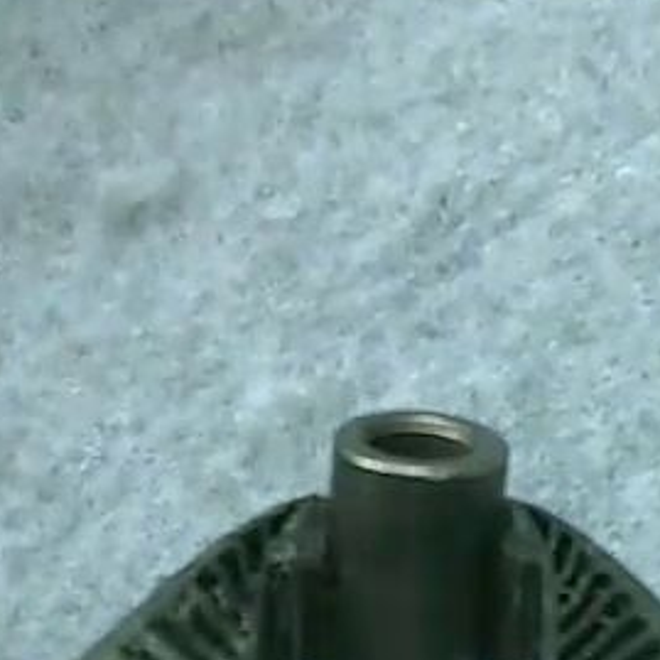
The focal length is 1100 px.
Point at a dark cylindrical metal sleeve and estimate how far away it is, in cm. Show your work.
Pixel: (418, 509)
Edge pixels: (334, 592), (483, 600)
Size in the image = sqrt((483 - 334)^2 + (600 - 592)^2) = 149 px
Actual size: about 1.5 cm
Distance = focal length * actual size / size in the image = 1100 * 1.5 / 149 = 11.1 cm
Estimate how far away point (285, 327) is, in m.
0.182
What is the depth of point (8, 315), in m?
0.194
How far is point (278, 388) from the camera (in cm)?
18.0
